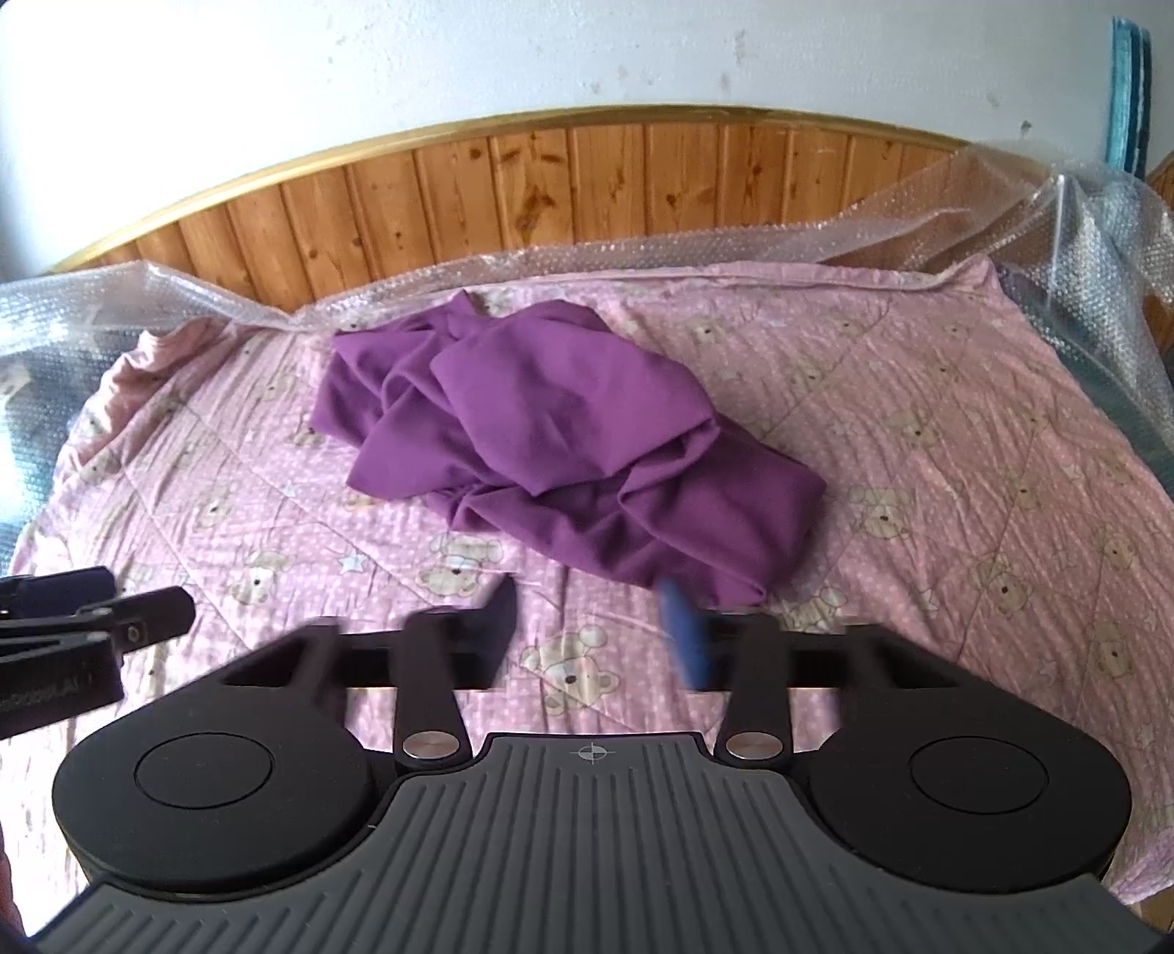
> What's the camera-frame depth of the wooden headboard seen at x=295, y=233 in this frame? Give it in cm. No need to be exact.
59 centimetres
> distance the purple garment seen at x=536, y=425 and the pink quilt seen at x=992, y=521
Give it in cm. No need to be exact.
40 centimetres
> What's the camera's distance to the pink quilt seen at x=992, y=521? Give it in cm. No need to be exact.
40 centimetres
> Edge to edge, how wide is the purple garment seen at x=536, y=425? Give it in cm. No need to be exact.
18 centimetres
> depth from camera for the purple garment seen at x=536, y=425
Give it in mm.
414 millimetres
